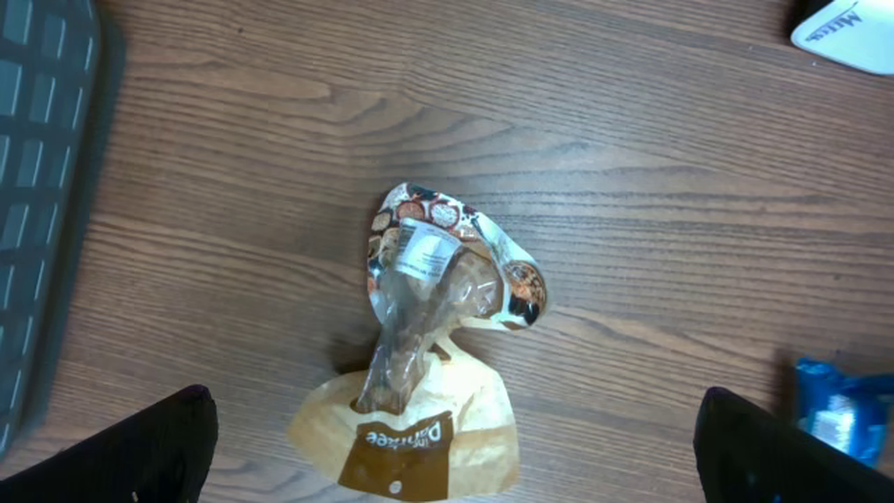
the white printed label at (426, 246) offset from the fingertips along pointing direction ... 7.5in
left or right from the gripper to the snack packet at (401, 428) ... left
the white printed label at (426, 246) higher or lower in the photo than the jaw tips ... higher
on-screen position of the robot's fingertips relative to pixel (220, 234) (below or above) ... below
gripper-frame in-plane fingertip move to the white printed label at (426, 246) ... 0.6in to the left, 2.0in down
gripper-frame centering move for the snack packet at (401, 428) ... 1.2in to the left, 6.1in down
